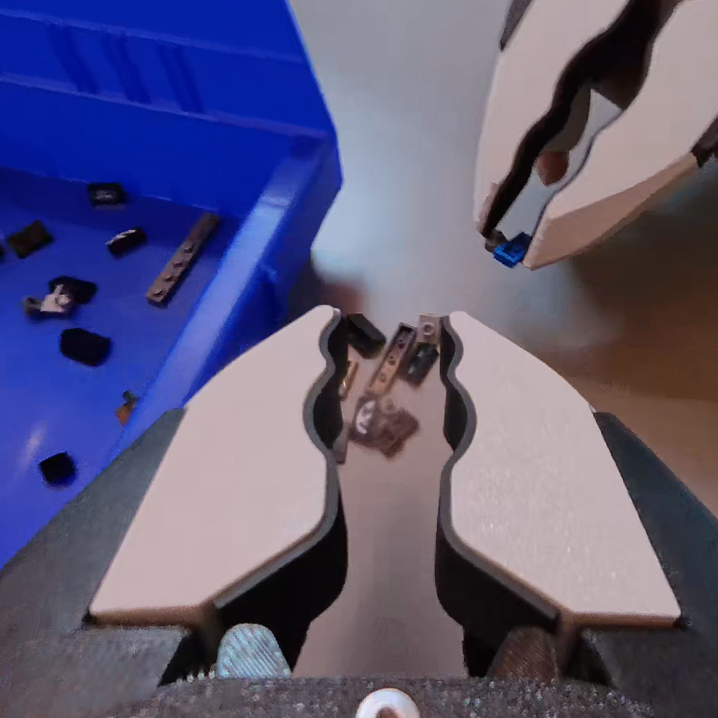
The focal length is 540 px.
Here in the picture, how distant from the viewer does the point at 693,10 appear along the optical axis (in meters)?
0.135

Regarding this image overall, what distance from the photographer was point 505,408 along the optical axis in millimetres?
93

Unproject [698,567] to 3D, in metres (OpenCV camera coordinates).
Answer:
(0.043, 0.027, 0.065)

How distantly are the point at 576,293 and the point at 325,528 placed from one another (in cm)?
17.3

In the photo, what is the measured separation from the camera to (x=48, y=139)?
0.819 feet

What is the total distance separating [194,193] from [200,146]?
2.9 centimetres

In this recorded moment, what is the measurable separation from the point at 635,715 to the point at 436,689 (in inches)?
0.74

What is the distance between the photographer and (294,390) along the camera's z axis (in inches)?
3.89

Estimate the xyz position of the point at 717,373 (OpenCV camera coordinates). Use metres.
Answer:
(0.133, 0.006, 0.187)

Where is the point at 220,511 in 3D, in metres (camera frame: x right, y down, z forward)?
(-0.019, 0.021, 0.076)

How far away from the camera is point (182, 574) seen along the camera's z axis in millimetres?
68

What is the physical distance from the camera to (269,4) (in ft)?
0.538

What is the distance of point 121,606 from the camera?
6.4cm

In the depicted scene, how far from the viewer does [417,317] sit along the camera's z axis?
21.4 cm

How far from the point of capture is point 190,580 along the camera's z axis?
6.7cm

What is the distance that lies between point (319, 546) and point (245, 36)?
168 millimetres
